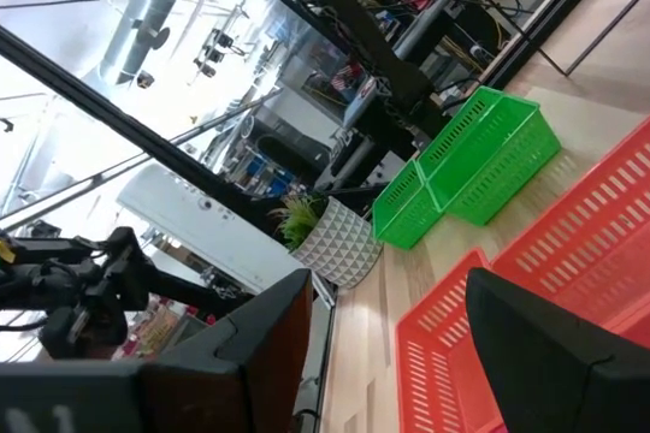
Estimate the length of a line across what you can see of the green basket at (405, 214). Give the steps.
True size ≈ 10.8 cm
Edge pixels: (379, 239), (425, 188)
Size in pixels = √((425 - 379)² + (239 - 188)²) = 69 px
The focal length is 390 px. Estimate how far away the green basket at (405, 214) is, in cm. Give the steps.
Depth = focal length × true size / size in pixels = 390 × 10.8 / 69 = 61.0 cm
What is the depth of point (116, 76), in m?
3.363
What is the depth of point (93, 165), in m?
3.494
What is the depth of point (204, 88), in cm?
368.3
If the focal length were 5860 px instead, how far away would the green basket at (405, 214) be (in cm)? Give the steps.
Depth = focal length × true size / size in pixels = 5860 × 10.8 / 69 = 917.2 cm
